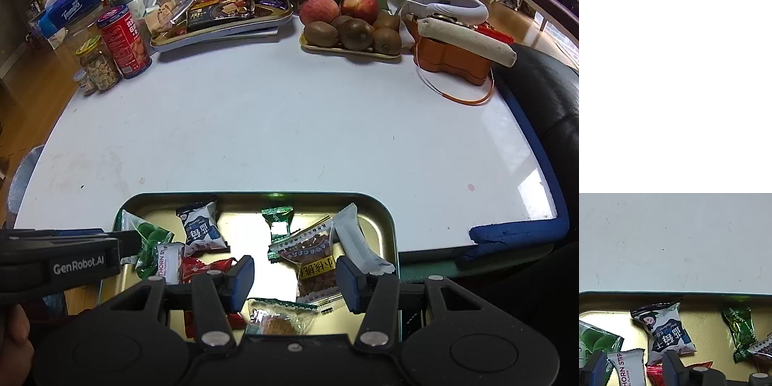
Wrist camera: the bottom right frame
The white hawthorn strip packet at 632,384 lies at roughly 237 mm from the camera.
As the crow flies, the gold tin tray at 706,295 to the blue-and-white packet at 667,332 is 55 mm.
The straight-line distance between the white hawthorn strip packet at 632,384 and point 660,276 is 126 mm.
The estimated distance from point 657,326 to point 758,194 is 286 mm.
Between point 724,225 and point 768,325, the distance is 146 mm.
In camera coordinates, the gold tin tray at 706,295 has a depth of 272 mm.
